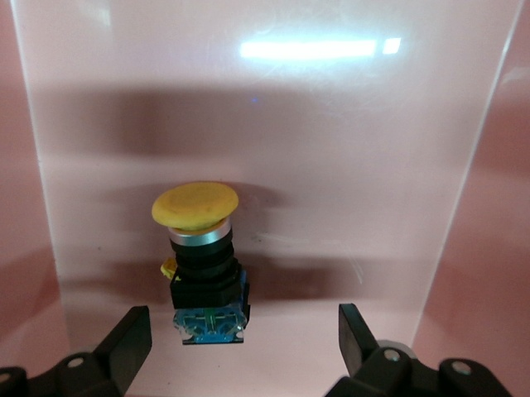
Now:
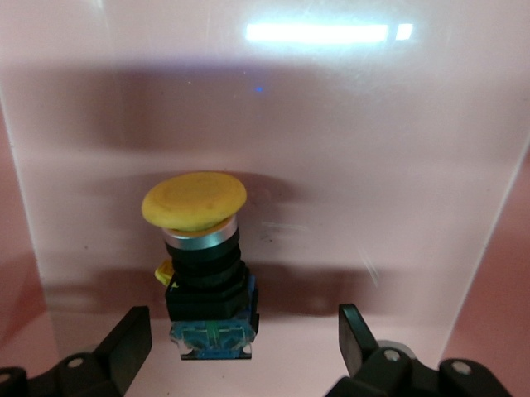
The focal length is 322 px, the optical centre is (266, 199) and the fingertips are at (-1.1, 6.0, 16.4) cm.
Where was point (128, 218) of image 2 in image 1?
[138, 221]
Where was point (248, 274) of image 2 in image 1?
[240, 268]
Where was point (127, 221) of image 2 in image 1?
[136, 224]
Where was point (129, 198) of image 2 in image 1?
[138, 204]
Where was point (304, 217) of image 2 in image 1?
[288, 219]
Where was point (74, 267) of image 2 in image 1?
[88, 263]
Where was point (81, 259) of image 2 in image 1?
[94, 256]
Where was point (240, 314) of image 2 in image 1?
[233, 302]
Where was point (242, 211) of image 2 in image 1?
[234, 214]
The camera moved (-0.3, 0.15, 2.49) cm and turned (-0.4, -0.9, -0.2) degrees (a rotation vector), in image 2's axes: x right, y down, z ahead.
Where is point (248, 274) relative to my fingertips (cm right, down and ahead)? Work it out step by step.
Match in image 1: (240, 268)
Lens distortion: small
Corrected for the turn = (240, 268) rotated by (0.4, 0.9, 0.2) degrees = (245, 265)
Parallax in y = 265 - 274 = -9 px, too small to triangulate
Depth ~ 15.0 cm
Right of the camera = (x - centre x) * depth / focal length = (248 - 266) * 15.0 / 322 = -0.8 cm
Down from the camera = (y - centre y) * depth / focal length = (274 - 199) * 15.0 / 322 = 3.5 cm
Offset = (right, down, depth) - fingertips = (-0.8, 3.5, 15.0) - (-1.1, 6.0, 16.4) = (0.3, -2.5, -1.4) cm
Between the fingers? no
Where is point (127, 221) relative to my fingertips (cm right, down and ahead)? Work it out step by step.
Match in image 1: (136, 224)
Lens distortion: small
Corrected for the turn = (136, 224) rotated by (0.4, 0.9, 0.2) degrees = (142, 221)
Parallax in x = 142 - 127 = 15 px
Pixels from centre = 142 - 266 = -124 px
Depth = (focal length * move right - pixels from centre * move ahead) / parallax = (322 * (-0.3) - (-124) * 2.49) / 15 = (-96.6 - (-308.76)) / 15 = 212.16 / 15 = 14.1 cm
Right of the camera = (x - centre x) * depth / focal length = (127 - 266) * 14.1 / 322 = -6.1 cm
Down from the camera = (y - centre y) * depth / focal length = (221 - 199) * 14.1 / 322 = 1.0 cm
Offset = (right, down, depth) - fingertips = (-6.1, 1.0, 14.1) - (-1.1, 6.0, 16.4) = (-5.0, -5.0, -2.3) cm
Between the fingers? no
